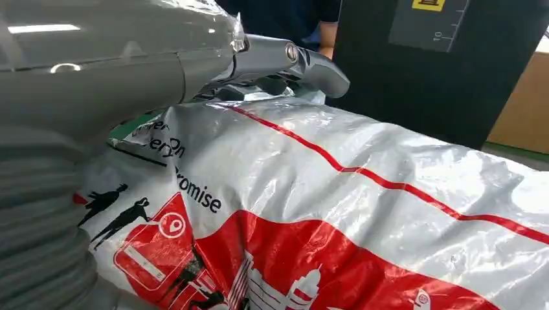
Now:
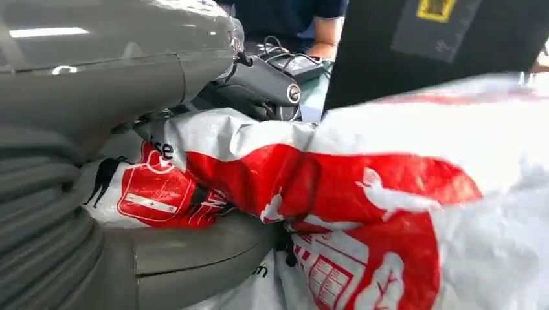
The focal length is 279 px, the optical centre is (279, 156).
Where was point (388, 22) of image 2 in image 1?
[384, 17]
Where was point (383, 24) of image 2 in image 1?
[379, 20]
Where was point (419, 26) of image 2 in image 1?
[415, 17]
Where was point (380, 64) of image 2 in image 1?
[379, 60]
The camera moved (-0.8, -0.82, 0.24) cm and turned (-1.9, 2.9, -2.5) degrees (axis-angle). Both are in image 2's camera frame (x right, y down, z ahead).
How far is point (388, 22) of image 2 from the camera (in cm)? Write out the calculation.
Match in image 1: (384, 17)
Lens distortion: small
With the camera's turn undone = (384, 17) rotated by (1.9, -2.9, 2.5) degrees = (376, 12)
Shift in x = 376 − 388 = -12 px
Pixels from centre = 376 − 279 = 97 px
Depth = (focal length × move right − pixels from centre × move ahead) / shift = (279 × (-0.8) − 97 × 0.24) / (-12) = (-223.2 − 23.28) / (-12) = -246.48 / (-12) = 20.5 cm
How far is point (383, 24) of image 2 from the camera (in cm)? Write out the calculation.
Match in image 1: (379, 20)
Lens distortion: small
With the camera's turn undone = (379, 20) rotated by (1.9, -2.9, 2.5) degrees = (371, 15)
Shift in x = 371 − 383 = -12 px
Pixels from centre = 371 − 279 = 92 px
Depth = (focal length × move right − pixels from centre × move ahead) / shift = (279 × (-0.8) − 92 × 0.24) / (-12) = (-223.2 − 22.08) / (-12) = -245.28 / (-12) = 20.4 cm
